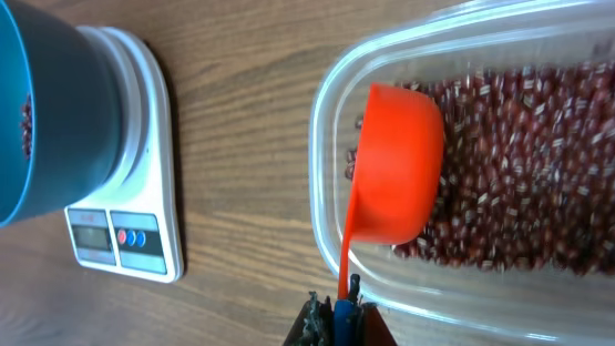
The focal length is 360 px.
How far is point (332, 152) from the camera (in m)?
0.161
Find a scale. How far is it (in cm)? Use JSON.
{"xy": [122, 220], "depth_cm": 31.9}
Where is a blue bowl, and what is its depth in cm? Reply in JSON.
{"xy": [55, 70], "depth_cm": 22.1}
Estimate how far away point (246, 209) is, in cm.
27.9
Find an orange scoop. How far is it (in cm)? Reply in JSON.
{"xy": [400, 148], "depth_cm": 13.1}
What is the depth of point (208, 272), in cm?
30.3
